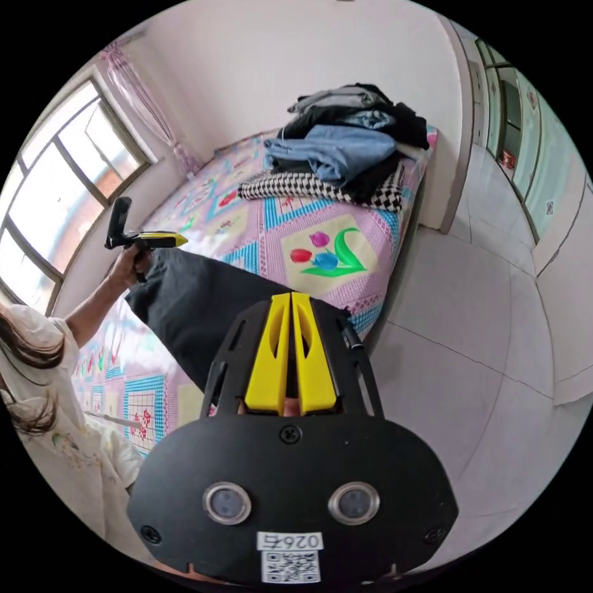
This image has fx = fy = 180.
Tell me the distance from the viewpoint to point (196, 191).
Somewhere near 84.8 cm.
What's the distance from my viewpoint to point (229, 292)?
Point (229, 292) sits about 33.1 cm away.
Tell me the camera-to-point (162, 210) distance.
Maybe 100.8 cm.
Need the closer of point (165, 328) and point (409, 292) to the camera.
Looks like point (165, 328).
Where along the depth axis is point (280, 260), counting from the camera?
Close to 34.6 cm.
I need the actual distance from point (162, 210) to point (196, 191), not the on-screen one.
They're about 43.5 cm apart.
